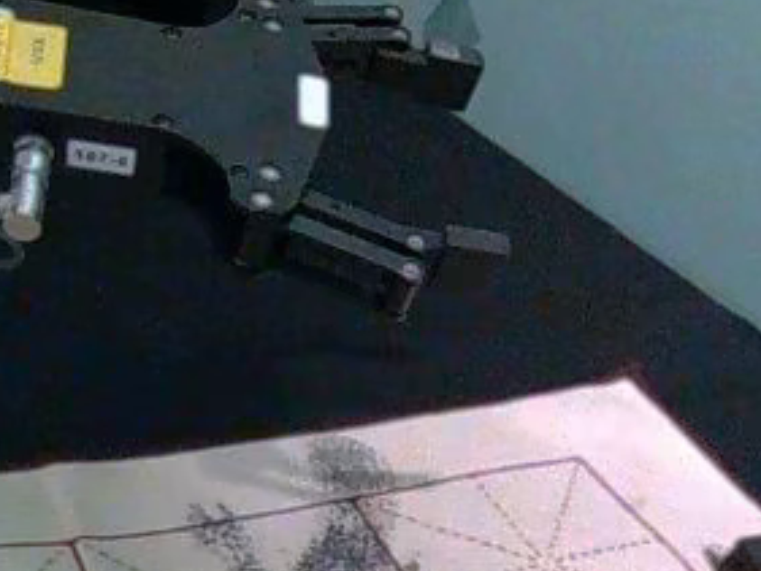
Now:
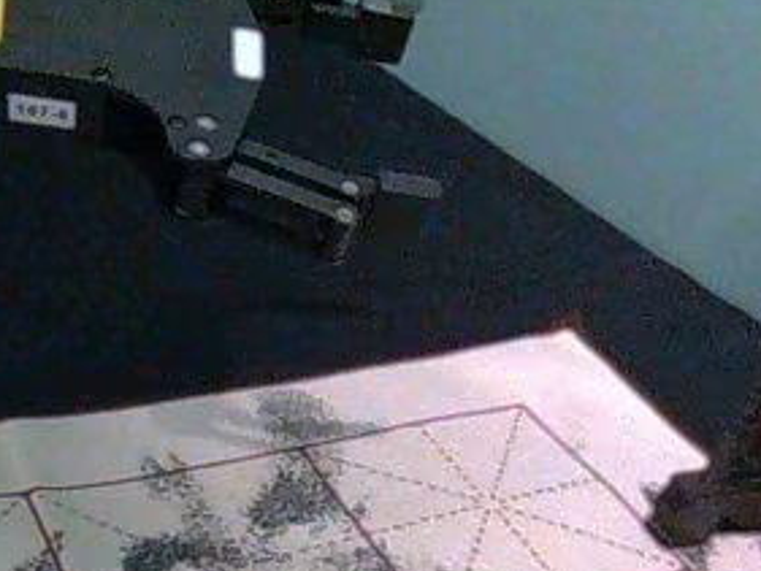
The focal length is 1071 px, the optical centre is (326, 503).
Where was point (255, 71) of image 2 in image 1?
[321, 120]
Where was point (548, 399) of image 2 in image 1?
[606, 452]
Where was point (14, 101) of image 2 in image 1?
[74, 147]
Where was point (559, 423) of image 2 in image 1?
[617, 479]
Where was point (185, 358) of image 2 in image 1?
[235, 402]
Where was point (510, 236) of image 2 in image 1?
[566, 279]
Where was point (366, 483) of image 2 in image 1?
[419, 538]
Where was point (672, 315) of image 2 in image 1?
[734, 365]
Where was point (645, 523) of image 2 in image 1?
out of view
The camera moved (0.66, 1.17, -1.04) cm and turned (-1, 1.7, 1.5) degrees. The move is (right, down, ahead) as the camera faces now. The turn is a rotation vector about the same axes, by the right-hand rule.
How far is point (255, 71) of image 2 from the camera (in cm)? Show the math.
Match in image 1: (321, 120)
Lens distortion: small
Without the rotation = (321, 120) rotated by (1, -1.7, -1.5) degrees = (279, 99)
Shift in y = 99 - 71 = 28 px
Pixels from centre = 99 - 503 = -404 px
Depth = (focal length * move down - pixels from centre * move ahead) / shift = (1071 * 1.17 - (-404) * (-1.04)) / 28 = (1253.07 - 420.16) / 28 = 832.91 / 28 = 29.7 cm
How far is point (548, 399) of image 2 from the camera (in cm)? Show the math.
Match in image 1: (606, 452)
Lens distortion: small
Without the rotation = (606, 452) rotated by (1, -1.7, -1.5) degrees = (571, 427)
Shift in y = 427 - 399 = 28 px
Pixels from centre = 427 - 503 = -76 px
Depth = (focal length * move down - pixels from centre * move ahead) / shift = (1071 * 1.17 - (-76) * (-1.04)) / 28 = (1253.07 - 79.04) / 28 = 1174.03 / 28 = 41.9 cm
